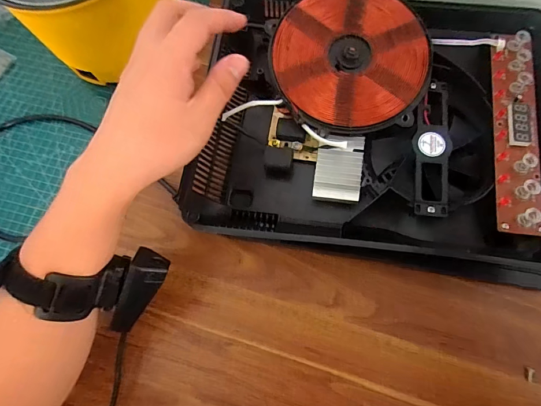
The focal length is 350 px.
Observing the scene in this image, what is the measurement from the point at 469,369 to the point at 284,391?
175 millimetres

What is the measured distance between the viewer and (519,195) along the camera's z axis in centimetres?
29.3

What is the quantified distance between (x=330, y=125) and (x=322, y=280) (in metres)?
0.155

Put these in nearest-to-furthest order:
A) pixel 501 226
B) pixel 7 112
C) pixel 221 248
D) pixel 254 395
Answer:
1. pixel 501 226
2. pixel 254 395
3. pixel 221 248
4. pixel 7 112

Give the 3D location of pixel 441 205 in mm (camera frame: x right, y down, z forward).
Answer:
(155, 2, 303)

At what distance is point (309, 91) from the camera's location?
13.47 inches

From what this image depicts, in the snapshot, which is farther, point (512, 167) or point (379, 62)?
point (379, 62)

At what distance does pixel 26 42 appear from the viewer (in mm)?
487

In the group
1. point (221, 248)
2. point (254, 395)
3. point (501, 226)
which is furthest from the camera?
point (221, 248)

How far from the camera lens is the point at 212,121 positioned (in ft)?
0.879

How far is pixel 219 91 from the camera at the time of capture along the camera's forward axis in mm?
266

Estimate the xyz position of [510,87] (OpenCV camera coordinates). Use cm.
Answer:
(23.7, -11.4, 32.8)

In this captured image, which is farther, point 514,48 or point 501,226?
point 514,48

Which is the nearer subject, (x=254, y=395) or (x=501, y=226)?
(x=501, y=226)

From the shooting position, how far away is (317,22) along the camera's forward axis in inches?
13.92

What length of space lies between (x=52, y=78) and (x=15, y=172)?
0.130 m

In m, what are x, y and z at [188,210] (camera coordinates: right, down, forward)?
(-0.073, 0.007, 0.322)

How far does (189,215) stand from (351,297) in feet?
0.581

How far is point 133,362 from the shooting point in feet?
1.122

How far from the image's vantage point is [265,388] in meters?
0.326

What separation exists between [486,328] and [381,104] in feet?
0.781

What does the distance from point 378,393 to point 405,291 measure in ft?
0.323

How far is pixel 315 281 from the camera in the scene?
13.78 inches
